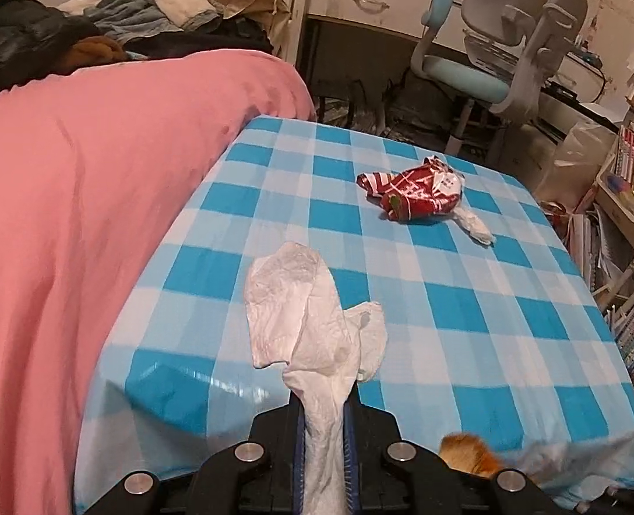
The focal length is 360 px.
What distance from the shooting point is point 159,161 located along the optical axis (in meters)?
0.363

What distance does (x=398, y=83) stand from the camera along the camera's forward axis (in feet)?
5.151

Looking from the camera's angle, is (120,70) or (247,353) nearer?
(247,353)

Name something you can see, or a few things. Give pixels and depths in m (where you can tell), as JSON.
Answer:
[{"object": "blue-checked table", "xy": [467, 332], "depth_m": 0.285}, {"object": "desk chair", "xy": [496, 30], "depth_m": 0.760}, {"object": "red-and-white wrapper", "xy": [415, 190], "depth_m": 0.427}, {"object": "crumpled white tissue", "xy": [310, 315], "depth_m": 0.110}, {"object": "pink cover", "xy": [1, 263]}, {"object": "small white tissue", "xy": [476, 225], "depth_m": 0.404}]

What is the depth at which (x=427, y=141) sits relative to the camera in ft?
4.694

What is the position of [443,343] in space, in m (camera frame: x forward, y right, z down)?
(0.271, 0.102, 0.068)

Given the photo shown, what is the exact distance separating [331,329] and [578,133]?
1148mm

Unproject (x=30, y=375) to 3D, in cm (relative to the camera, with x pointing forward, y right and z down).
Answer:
(17.2, -19.1, 7.2)

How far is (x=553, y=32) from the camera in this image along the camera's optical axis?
653 mm

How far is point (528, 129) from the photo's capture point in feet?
3.721

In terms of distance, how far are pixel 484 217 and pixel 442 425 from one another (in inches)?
12.84

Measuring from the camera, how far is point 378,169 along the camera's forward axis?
1.610 feet

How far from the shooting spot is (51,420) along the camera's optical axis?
0.542 ft

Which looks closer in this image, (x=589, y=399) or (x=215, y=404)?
(x=215, y=404)

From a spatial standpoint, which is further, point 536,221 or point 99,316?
point 536,221

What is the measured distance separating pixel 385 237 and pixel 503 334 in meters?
0.153

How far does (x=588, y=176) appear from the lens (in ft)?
2.924

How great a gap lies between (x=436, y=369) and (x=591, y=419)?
163 mm
